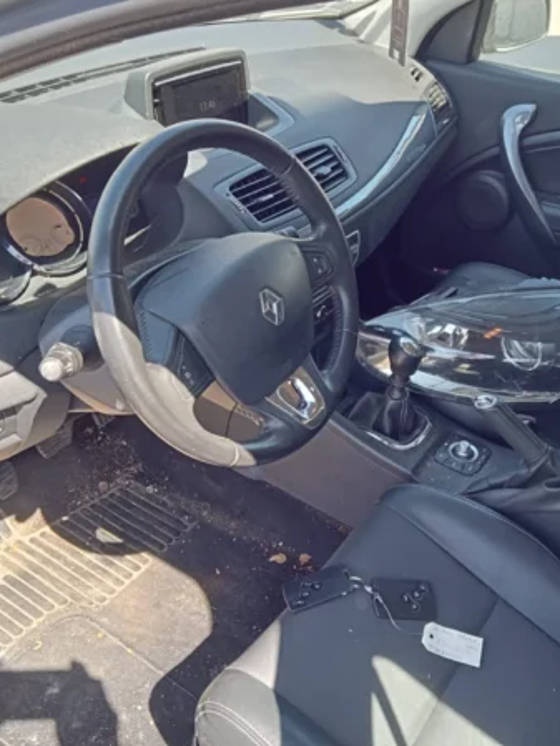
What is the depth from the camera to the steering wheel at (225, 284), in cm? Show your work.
Edges: (223, 119), (223, 467)
Physical size across the view ≈ 37.7 cm
Apparent size = 467 − 119 = 348 px
Focal length ≈ 810 px
Distance = focal length × physical size ÷ apparent size = 810 × 37.7 ÷ 348 = 87.8 cm
